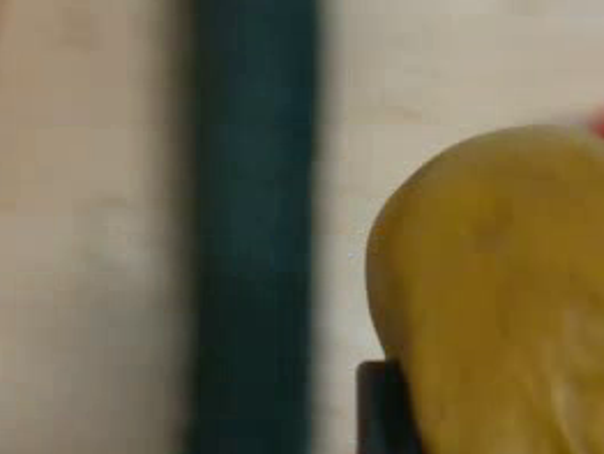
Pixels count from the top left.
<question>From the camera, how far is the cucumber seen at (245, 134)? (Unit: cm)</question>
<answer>About 34.7 cm</answer>
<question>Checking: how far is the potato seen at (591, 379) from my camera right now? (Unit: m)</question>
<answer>About 0.160 m</answer>
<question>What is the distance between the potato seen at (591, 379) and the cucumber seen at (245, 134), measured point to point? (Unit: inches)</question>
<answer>About 7.8 in</answer>
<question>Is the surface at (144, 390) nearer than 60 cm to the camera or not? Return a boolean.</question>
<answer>True</answer>
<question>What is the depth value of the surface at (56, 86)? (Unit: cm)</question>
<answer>About 38.2 cm</answer>
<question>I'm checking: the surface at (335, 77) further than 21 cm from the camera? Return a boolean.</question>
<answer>True</answer>
